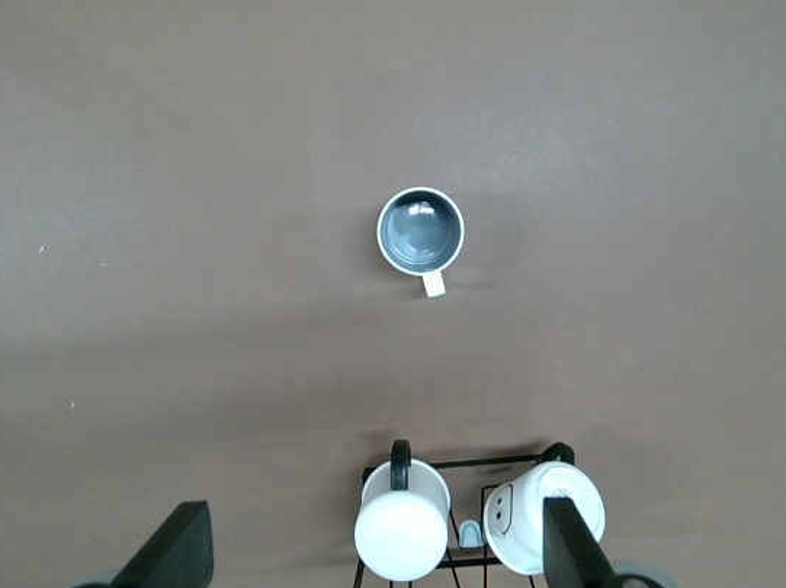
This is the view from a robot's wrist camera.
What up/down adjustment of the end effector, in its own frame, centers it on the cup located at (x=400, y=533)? 7.3 inches down
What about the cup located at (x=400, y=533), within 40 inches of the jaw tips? yes
